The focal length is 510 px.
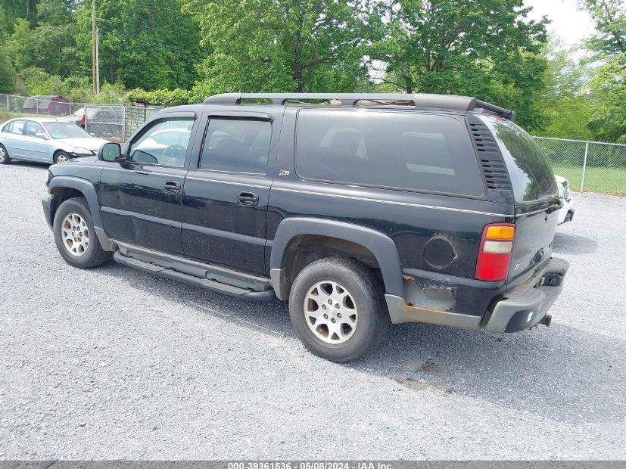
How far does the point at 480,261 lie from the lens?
10.8 ft

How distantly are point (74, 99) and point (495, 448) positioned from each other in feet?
151

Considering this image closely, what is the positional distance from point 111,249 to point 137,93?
82.9ft

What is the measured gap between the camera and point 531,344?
4.50 m

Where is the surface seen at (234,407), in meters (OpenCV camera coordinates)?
(-0.50, 1.10, 3.29)

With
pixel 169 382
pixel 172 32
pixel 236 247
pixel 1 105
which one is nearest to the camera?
pixel 169 382

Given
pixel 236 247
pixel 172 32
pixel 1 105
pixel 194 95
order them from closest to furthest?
pixel 236 247 → pixel 194 95 → pixel 1 105 → pixel 172 32

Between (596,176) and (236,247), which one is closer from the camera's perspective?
(236,247)

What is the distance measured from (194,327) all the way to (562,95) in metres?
43.9

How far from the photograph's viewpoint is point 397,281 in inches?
141

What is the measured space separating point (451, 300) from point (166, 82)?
50.3 m

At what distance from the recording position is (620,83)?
107 ft

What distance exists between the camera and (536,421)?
10.7 feet

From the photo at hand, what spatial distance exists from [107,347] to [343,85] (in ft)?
82.6

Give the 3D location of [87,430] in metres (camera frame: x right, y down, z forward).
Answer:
(-1.31, 1.14, 3.00)

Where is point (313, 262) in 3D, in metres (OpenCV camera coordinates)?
(0.00, 0.22, 4.06)

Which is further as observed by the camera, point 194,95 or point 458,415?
point 194,95

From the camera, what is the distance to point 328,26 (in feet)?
88.3

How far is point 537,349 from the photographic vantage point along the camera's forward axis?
440 cm

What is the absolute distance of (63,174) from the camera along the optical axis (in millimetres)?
5812

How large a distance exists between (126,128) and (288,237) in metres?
20.5

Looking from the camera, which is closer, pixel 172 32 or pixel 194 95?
pixel 194 95

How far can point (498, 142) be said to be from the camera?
3.46 m
